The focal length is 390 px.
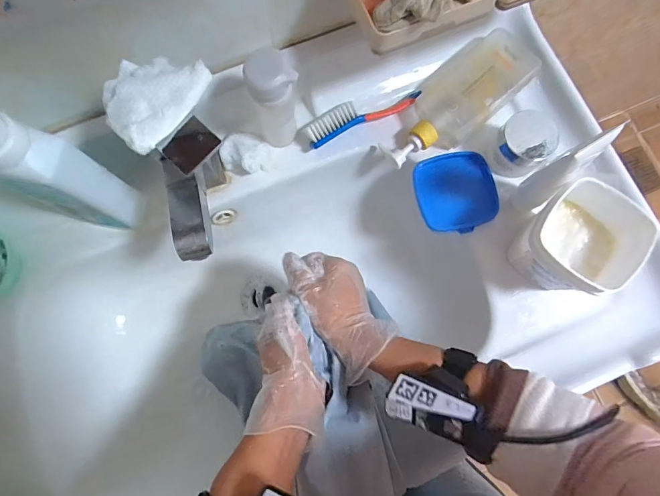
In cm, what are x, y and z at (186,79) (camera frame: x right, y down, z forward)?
(-11.6, -13.6, 31.5)

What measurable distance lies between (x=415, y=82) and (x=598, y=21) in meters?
0.45

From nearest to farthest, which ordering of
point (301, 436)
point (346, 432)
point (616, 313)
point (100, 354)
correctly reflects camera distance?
point (301, 436) → point (346, 432) → point (616, 313) → point (100, 354)

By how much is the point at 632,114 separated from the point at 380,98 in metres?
1.33

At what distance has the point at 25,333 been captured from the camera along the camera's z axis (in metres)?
0.45

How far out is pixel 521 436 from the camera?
285 mm

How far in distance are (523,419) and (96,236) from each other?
1.596 feet

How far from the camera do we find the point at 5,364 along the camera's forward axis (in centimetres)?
43.8

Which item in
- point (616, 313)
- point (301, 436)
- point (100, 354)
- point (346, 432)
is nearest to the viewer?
point (301, 436)

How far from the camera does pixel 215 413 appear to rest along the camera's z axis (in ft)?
1.80

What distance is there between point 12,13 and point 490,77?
45.8 cm

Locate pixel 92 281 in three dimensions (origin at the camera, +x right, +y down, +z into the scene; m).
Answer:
(-0.302, 0.043, 0.493)

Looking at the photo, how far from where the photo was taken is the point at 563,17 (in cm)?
62.7

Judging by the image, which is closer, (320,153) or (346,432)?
(346,432)

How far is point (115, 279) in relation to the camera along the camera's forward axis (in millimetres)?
511

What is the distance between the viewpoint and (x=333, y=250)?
0.59 meters

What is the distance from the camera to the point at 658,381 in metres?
1.26

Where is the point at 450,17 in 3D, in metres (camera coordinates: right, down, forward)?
(0.108, -0.206, 0.346)

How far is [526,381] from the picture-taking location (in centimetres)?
30.7

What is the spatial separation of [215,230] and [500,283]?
391mm

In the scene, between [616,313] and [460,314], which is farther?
[460,314]

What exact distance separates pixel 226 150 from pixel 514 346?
1.333ft
